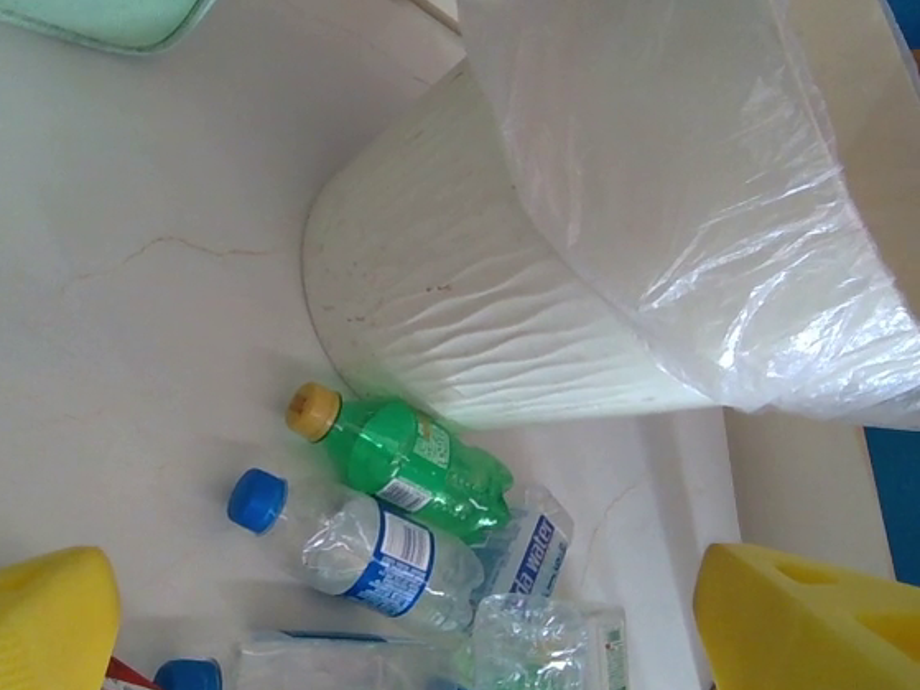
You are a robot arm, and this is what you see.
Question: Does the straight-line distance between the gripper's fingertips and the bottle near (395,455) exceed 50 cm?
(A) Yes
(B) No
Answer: (B)

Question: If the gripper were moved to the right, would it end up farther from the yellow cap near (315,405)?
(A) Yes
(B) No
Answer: (A)

